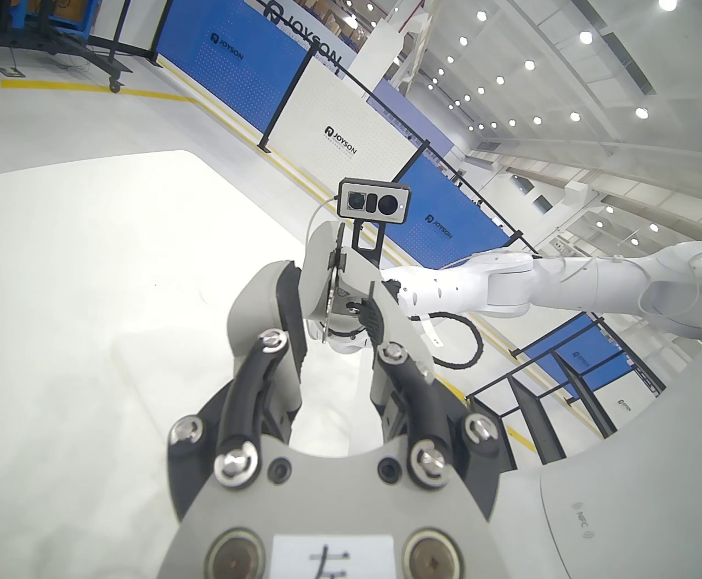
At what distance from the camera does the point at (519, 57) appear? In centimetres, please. 400.8 cm, roughly.
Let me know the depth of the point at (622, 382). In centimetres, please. Somewhere near 378.2 cm.
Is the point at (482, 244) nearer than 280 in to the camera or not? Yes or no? yes
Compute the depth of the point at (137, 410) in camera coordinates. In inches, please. The camera is 9.7 in from the point at (137, 410).
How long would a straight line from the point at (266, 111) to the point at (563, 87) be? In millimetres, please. Close to 4752 mm.
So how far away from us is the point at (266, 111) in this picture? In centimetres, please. I'd say 276.9 cm.
